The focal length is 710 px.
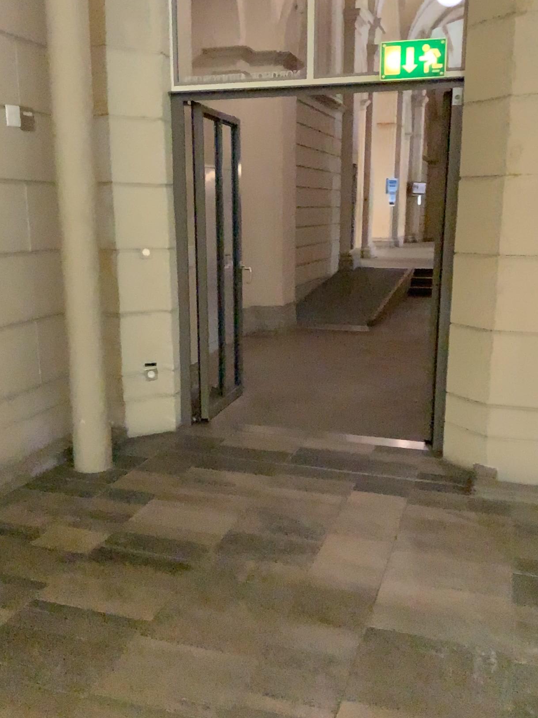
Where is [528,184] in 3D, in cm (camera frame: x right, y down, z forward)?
(131, -88, 356)

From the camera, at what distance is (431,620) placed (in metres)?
2.57

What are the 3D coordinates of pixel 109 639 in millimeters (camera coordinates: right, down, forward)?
(-554, 978, 2464)

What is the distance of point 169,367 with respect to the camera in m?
4.59

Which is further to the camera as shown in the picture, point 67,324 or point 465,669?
point 67,324

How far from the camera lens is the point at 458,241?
3.95 meters

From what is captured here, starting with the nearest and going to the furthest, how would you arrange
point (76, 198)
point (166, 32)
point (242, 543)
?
1. point (242, 543)
2. point (76, 198)
3. point (166, 32)

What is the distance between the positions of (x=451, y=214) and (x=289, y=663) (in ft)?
8.72

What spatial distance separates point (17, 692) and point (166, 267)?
2.79m

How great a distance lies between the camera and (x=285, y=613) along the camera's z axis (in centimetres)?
263

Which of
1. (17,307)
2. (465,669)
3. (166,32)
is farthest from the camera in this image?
(166,32)

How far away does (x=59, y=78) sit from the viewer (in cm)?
366

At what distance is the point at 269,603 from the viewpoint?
8.85 feet

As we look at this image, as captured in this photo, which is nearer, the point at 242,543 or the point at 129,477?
the point at 242,543

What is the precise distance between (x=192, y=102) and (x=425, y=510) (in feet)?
9.45

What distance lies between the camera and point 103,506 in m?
3.57

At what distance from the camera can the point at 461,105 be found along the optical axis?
3.83m

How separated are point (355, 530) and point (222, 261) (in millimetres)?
2330

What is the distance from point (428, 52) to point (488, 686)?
3.31 meters

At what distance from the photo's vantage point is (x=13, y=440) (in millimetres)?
4077

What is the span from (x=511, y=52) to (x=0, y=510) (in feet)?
11.1

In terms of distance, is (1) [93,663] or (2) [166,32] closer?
(1) [93,663]

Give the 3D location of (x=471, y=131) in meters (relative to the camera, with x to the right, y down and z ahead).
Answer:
(1.08, -1.21, 3.76)
